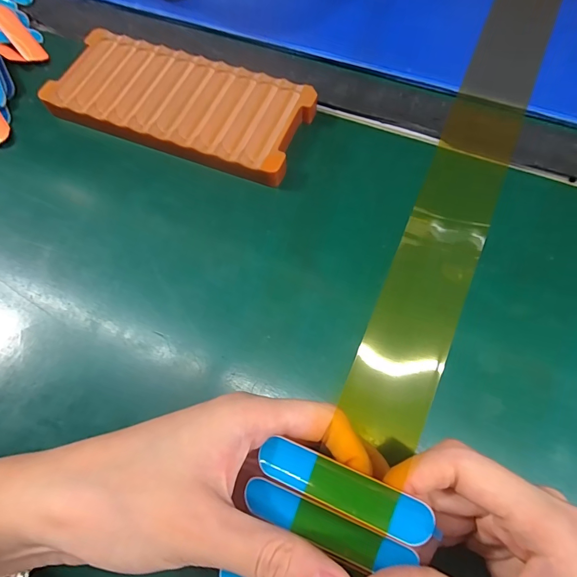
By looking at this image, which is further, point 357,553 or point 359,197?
point 359,197

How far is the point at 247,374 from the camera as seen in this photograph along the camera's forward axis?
19.4 cm

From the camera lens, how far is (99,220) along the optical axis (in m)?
0.234

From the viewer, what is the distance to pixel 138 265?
0.219m

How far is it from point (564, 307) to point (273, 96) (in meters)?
0.215

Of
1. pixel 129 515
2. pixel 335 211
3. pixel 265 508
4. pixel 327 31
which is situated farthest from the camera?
pixel 327 31

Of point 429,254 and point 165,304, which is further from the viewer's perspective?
point 165,304

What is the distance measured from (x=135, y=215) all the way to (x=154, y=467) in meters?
0.161

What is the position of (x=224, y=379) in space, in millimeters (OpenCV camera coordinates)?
(-33, 46, 192)

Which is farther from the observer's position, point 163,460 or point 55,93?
point 55,93

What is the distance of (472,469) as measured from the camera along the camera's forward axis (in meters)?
0.123

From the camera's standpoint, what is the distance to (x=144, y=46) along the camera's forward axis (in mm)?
270

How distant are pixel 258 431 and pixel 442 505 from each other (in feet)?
0.233

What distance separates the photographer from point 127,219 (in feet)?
0.760

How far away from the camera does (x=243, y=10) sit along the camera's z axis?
11.78 inches

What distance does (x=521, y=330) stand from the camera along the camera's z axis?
19.8 centimetres

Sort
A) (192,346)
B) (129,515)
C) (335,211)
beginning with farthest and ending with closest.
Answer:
(335,211), (192,346), (129,515)

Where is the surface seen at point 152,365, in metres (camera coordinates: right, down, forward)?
(-0.072, 0.041, 0.198)

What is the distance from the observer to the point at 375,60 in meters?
0.278

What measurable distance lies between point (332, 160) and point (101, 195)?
149mm

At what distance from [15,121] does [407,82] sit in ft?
0.914

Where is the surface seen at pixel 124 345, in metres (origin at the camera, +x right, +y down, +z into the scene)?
(-0.088, 0.031, 0.201)

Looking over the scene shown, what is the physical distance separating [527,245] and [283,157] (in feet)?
0.497
